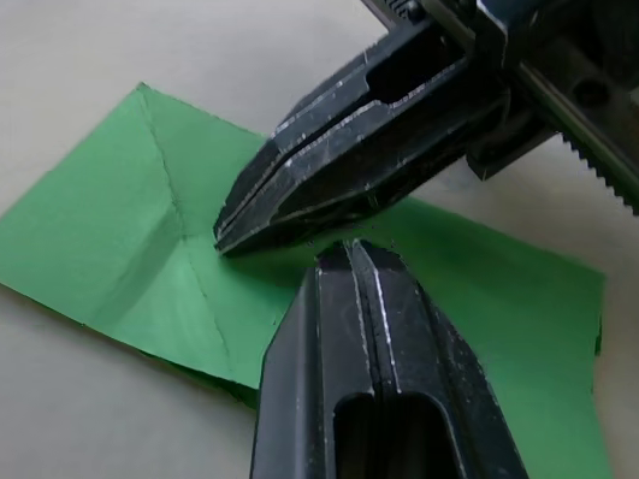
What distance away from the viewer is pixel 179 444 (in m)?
0.086

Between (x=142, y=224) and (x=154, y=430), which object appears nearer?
(x=154, y=430)

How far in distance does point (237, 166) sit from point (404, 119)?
47 mm

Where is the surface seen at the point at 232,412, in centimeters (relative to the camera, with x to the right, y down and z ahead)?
(-1.6, 3.3, 9.0)

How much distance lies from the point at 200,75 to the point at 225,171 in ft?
0.131

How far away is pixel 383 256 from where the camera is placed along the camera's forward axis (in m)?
0.082

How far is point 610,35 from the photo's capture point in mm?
92

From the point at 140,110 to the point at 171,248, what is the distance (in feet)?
0.154

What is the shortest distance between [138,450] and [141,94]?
0.305 ft

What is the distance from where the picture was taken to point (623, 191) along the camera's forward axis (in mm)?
88

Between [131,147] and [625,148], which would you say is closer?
[625,148]

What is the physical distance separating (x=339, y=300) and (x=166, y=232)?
5.4cm

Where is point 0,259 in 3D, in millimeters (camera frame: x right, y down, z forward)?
(-68, 4, 100)

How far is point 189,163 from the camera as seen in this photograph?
119 mm

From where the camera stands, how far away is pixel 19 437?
85 mm

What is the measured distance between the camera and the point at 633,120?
3.27 inches

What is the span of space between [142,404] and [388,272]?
53 mm

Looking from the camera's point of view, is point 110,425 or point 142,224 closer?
point 110,425

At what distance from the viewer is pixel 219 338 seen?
94mm

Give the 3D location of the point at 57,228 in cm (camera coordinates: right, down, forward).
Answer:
(-5.9, -0.3, 10.5)

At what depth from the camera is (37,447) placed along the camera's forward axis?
0.085 m
